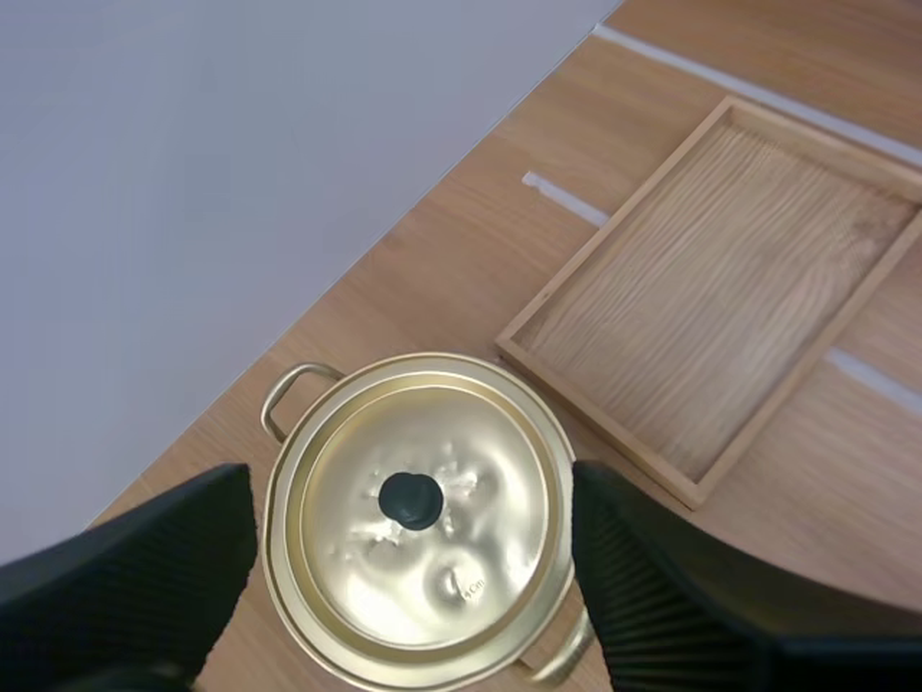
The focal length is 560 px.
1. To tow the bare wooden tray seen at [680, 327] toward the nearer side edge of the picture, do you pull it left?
no
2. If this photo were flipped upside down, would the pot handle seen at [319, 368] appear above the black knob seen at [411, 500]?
no
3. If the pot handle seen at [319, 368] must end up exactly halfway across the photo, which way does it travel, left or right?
right
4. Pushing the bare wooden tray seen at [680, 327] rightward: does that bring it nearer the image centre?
no
